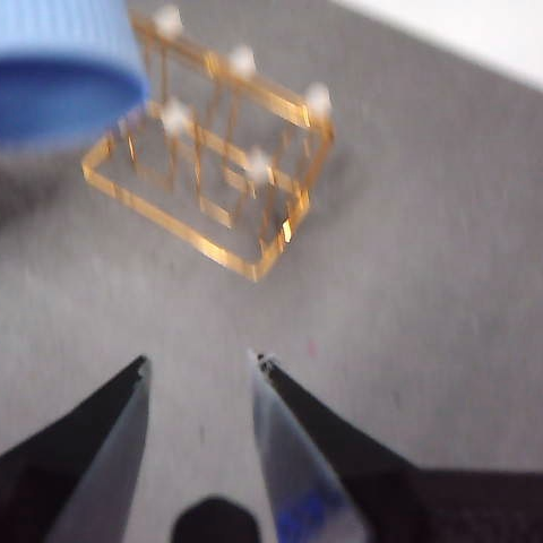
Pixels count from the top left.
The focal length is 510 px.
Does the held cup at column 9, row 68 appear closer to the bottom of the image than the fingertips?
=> no
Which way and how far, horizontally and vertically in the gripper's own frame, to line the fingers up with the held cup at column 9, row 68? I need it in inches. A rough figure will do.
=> 4 inches left / 3 inches up
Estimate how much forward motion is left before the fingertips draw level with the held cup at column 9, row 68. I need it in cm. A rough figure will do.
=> around 16 centimetres
